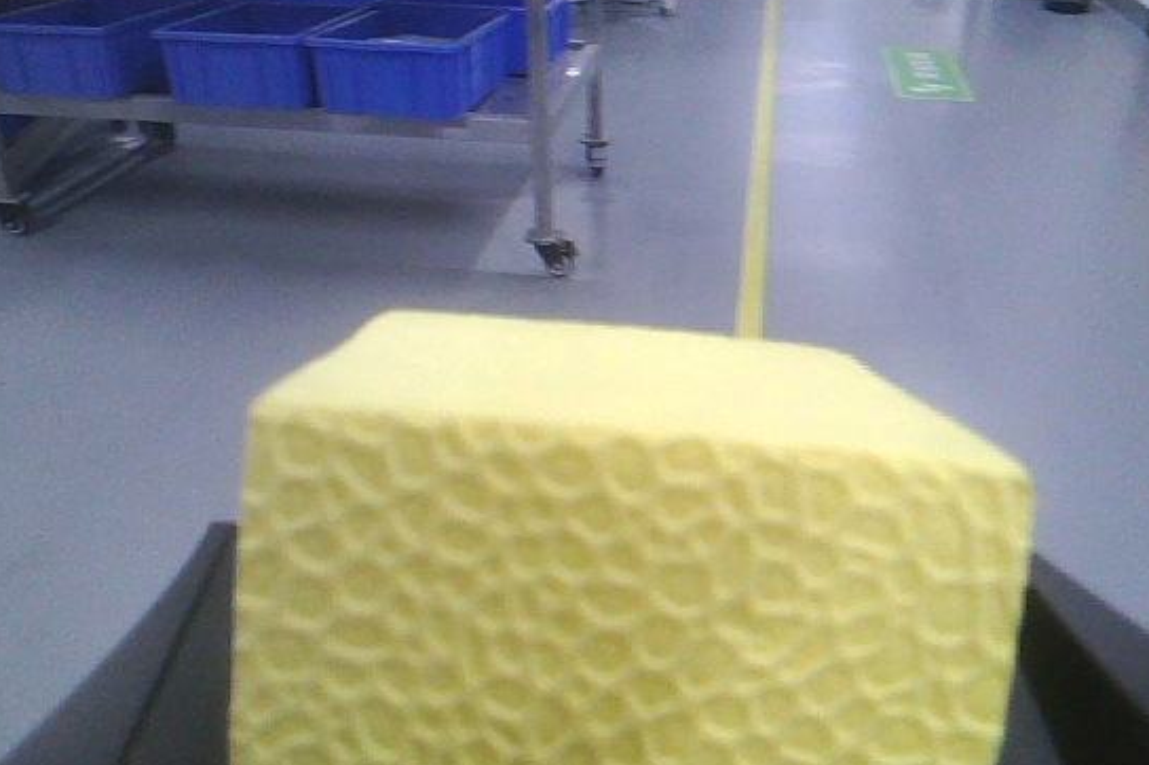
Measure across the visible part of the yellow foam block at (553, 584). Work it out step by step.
True size ≈ 5.7 cm
Opposite edges: (240, 578), (1021, 594)
Size in pixels = √((1021 - 240)² + (594 - 578)²) = 781 px
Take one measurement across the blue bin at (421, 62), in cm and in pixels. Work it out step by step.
True size ≈ 45.3 cm
Opposite edges: (315, 58), (502, 65)
Size in pixels = √((502 - 315)² + (65 - 58)²) = 187 px
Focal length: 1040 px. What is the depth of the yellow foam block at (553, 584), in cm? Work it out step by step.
Distance = focal length × true size / size in pixels = 1040 × 5.7 / 781 = 7.6 cm
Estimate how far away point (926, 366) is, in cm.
207.2
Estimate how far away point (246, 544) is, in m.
0.076
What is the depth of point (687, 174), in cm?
299.5
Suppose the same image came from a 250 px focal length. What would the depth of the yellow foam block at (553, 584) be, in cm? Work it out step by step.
Distance = focal length × true size / size in pixels = 250 × 5.7 / 781 = 1.8 cm
